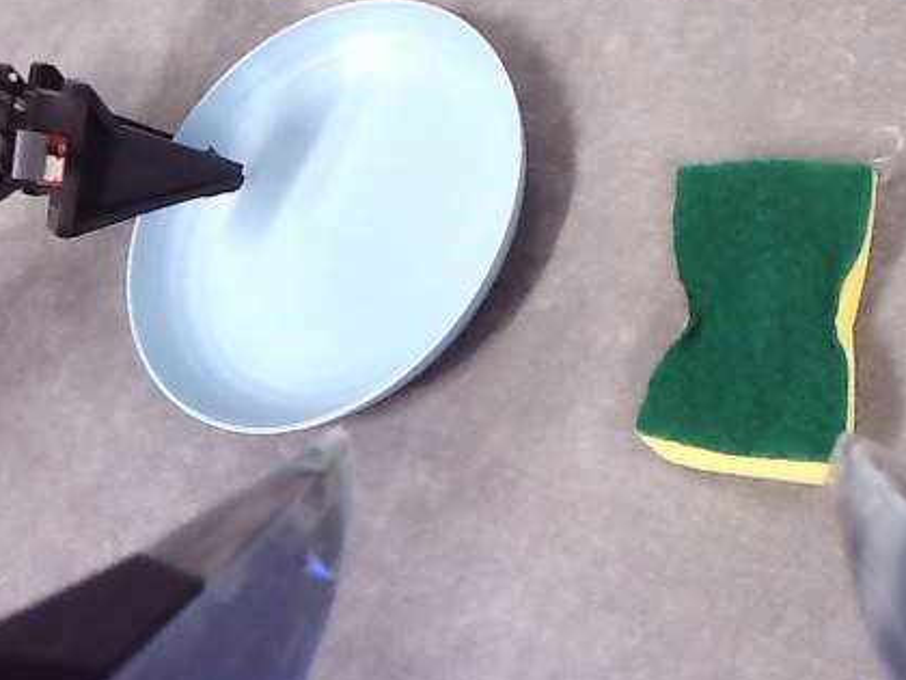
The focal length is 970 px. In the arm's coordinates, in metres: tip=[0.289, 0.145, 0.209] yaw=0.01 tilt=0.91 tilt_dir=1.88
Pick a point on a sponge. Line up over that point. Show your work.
Sponge: at (766, 314)
Where the gripper would land: (824, 645)
Error right in the image ≈ -0.001 m
Error up in the image ≈ 0.093 m
Image right, in the arm's axes = (cos(yaw), sin(yaw)) = (cos(0.01), sin(0.01)) = (1.000, 0.010)
Image up, in the arm's axes = (-sin(yaw), cos(yaw)) = (-0.010, 1.000)
Move = error right * image right + error up * image up = -0.001 * (1.000, 0.010) + 0.093 * (-0.010, 1.000) = (-0.002, 0.093) m
New position = tip + move = (0.289, 0.145) + (-0.002, 0.093) = (0.287, 0.238) m
Distance to move = sqrt((-0.002)^2 + 0.093^2) = 0.093 m
Lined up already (within 0.02 m)? 0.093 >= 0.02, so no
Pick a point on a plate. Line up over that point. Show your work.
Plate: at (354, 225)
Where the gripper would land: (824, 645)
Error right in the image ≈ -0.182 m
Error up in the image ≈ 0.178 m
Image right, in the arm's axes = (cos(yaw), sin(yaw)) = (cos(0.01), sin(0.01)) = (1.000, 0.010)
Image up, in the arm's axes = (-sin(yaw), cos(yaw)) = (-0.010, 1.000)
Move = error right * image right + error up * image up = -0.182 * (1.000, 0.010) + 0.178 * (-0.010, 1.000) = (-0.184, 0.176) m
New position = tip + move = (0.289, 0.145) + (-0.184, 0.176) = (0.105, 0.321) m
Distance to move = sqrt((-0.184)^2 + 0.176^2) = 0.255 m
Lined up already (within 0.02 m)? 0.255 >= 0.02, so no
